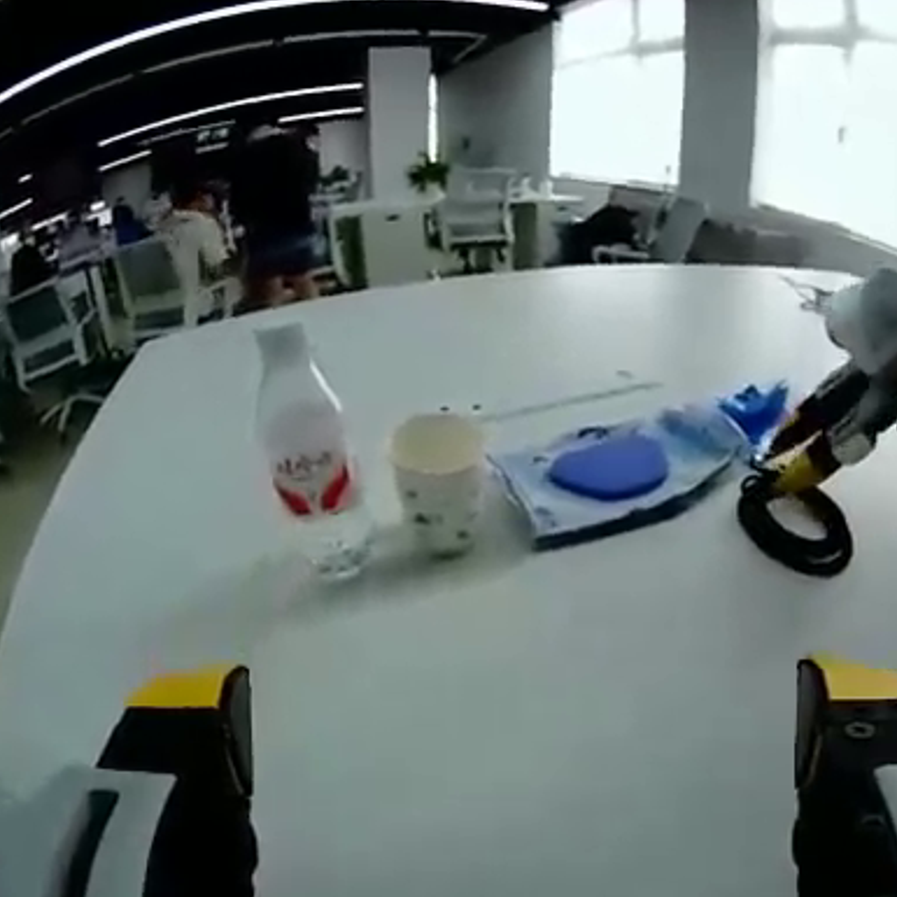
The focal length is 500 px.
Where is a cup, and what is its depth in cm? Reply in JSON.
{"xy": [436, 446], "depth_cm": 34.0}
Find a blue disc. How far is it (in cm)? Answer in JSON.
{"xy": [627, 467], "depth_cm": 41.0}
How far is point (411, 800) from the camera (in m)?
0.197
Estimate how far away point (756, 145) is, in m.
2.138
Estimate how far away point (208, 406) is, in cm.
53.7
